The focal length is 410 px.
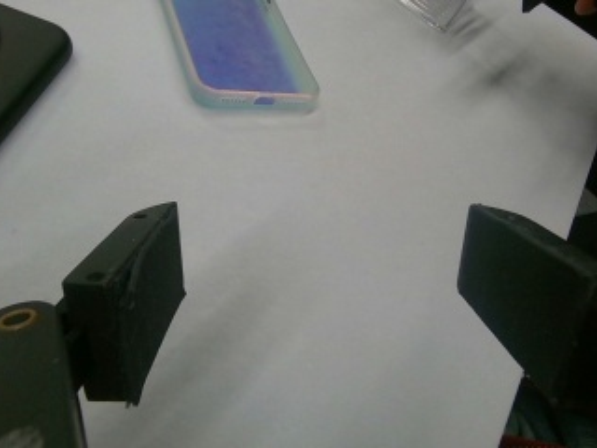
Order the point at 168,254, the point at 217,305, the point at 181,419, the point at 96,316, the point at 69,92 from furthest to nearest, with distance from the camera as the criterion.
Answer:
the point at 69,92
the point at 217,305
the point at 181,419
the point at 168,254
the point at 96,316

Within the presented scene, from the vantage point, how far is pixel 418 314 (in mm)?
183

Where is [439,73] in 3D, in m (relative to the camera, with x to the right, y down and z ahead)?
(0.105, -0.113, 0.308)

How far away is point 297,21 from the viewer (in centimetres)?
27.9

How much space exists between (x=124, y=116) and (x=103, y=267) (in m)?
0.139

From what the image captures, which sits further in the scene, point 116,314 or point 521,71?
point 521,71

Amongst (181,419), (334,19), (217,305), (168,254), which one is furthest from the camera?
(334,19)

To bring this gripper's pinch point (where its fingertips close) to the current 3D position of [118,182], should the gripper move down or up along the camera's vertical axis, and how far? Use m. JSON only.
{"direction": "up", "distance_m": 0.024}

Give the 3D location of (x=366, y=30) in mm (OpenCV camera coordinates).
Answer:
(51, -145, 305)

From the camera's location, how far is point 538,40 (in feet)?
1.362

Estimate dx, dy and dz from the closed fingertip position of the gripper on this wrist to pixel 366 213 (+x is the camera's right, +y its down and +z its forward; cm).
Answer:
(2.9, -1.2, 9.2)

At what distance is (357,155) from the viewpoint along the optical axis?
0.225 m

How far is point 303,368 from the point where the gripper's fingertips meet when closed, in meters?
0.061

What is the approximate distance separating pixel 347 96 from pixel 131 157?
0.140 m

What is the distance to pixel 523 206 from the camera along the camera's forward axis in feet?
0.839

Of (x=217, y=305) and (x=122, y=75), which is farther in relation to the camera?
(x=122, y=75)

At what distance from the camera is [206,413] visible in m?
0.131

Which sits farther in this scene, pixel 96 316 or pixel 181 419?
pixel 181 419

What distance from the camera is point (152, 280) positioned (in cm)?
7.9

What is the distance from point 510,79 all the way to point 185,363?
0.344 m

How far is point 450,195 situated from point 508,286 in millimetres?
155

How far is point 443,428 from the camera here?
158 millimetres

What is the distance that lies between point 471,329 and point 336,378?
0.075 metres

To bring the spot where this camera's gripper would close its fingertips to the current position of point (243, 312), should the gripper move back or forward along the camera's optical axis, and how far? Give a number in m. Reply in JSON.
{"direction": "forward", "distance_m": 0.041}

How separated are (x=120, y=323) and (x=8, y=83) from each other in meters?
0.149

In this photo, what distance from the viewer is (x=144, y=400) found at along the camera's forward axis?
0.126 metres

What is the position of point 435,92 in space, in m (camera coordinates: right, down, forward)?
(0.097, -0.094, 0.292)
